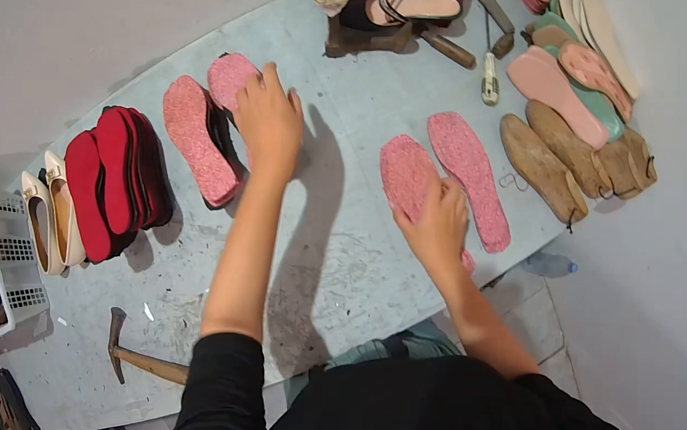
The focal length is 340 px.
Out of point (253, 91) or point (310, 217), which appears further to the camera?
point (310, 217)

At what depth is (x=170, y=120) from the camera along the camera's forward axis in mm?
497

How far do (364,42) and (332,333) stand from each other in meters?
0.517

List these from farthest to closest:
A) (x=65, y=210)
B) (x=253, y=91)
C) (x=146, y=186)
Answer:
(x=65, y=210), (x=146, y=186), (x=253, y=91)

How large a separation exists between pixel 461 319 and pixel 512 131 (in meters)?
0.347

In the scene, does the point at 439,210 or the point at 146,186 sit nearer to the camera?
the point at 439,210

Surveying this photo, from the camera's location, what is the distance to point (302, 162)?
1.865 ft

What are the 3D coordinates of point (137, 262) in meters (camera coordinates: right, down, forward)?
(-0.402, 0.097, 0.567)

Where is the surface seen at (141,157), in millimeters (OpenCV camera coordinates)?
(-342, -93, 491)

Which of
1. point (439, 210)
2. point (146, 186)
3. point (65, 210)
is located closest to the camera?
point (439, 210)

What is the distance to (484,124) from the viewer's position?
1.873 feet

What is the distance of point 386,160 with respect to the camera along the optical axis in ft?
1.754

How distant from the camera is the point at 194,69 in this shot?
0.602 meters

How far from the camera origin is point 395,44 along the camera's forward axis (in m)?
0.556

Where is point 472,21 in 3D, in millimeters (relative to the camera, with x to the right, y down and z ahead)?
(267, -396, 579)

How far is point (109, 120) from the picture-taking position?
47.4cm

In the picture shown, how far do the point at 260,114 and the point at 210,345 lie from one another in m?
0.259

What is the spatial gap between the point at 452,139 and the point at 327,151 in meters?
0.214

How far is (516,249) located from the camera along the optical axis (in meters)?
0.558

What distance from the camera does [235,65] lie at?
0.527 metres

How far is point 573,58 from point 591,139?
0.525 feet

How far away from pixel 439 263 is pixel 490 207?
0.193 m
